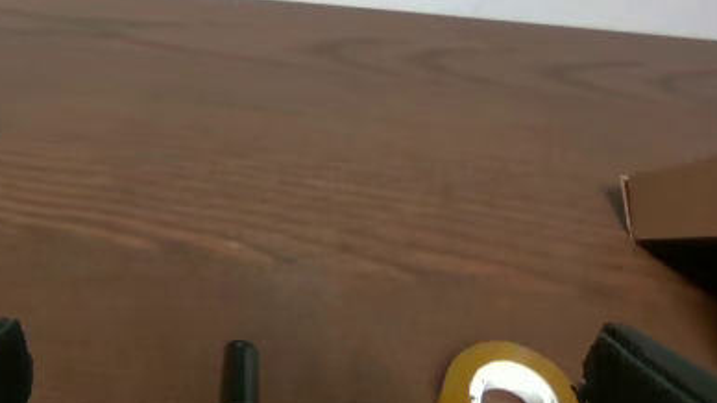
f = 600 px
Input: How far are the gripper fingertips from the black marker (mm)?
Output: 172 mm
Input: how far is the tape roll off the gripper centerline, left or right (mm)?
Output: right by 82 mm
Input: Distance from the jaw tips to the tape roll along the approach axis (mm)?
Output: 114 mm
